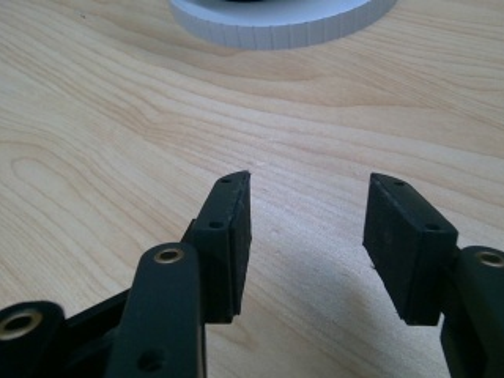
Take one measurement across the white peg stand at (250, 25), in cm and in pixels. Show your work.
Real span ≈ 11.5 cm
Opposite edges: (183, 25), (366, 25)
Span in the image = 366 − 183 = 183 px
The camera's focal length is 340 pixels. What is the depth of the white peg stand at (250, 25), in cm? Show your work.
Depth = focal length × real span ÷ span in the image = 340 × 11.5 ÷ 183 = 21.4 cm
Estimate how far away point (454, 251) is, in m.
0.073
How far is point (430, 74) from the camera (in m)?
0.179
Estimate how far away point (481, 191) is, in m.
0.139
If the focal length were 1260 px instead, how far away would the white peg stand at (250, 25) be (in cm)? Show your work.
Depth = focal length × real span ÷ span in the image = 1260 × 11.5 ÷ 183 = 79.2 cm
